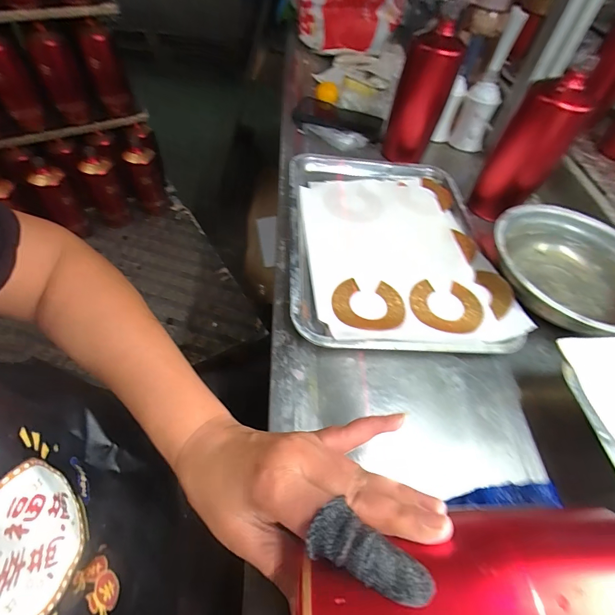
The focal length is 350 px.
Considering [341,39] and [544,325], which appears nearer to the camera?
[544,325]

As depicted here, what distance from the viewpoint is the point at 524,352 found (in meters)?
0.396

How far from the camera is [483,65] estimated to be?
2.135 feet

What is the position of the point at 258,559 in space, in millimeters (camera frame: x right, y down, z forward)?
(-27, 140, 198)

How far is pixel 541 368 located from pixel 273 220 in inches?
40.34

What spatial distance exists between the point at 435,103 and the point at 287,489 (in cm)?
59.3

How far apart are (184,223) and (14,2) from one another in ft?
1.767

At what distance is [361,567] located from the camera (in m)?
0.161

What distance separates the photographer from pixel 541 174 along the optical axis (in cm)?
48.3

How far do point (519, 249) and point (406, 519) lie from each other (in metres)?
0.428

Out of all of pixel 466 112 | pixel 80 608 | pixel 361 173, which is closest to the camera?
pixel 80 608

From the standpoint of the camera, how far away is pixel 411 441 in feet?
1.075

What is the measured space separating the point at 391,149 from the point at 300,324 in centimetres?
42.0

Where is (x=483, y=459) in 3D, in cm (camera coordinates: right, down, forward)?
(16.1, 13.9, 32.5)

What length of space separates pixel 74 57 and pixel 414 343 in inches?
40.21

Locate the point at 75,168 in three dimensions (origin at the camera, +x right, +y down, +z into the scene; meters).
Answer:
(-0.574, -0.343, 0.877)

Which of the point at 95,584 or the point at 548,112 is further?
the point at 548,112

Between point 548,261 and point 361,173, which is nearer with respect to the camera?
point 548,261

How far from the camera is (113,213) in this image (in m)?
0.947

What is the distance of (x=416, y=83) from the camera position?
1.770ft

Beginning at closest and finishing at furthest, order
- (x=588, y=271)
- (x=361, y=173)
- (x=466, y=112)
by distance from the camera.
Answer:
(x=588, y=271) < (x=361, y=173) < (x=466, y=112)

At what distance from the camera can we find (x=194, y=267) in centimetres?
90.8

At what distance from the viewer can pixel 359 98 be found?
0.734m
